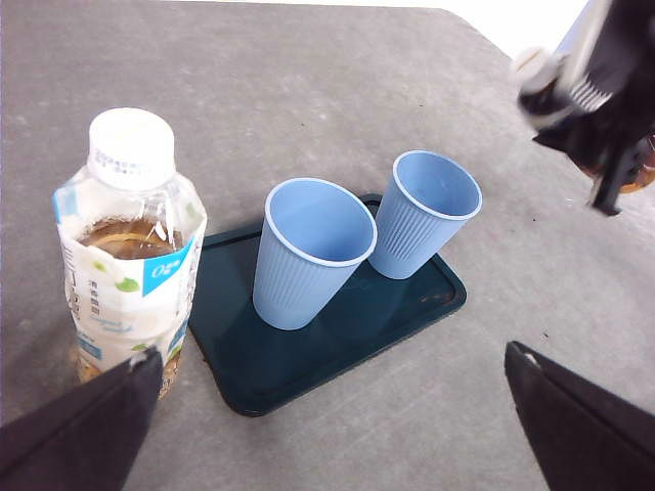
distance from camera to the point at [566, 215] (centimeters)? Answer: 66.0
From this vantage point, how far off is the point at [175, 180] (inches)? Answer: 8.0
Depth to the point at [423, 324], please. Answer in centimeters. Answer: 43.9
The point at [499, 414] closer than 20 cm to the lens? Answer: No
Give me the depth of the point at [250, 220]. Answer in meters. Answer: 0.461
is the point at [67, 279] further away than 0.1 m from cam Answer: Yes
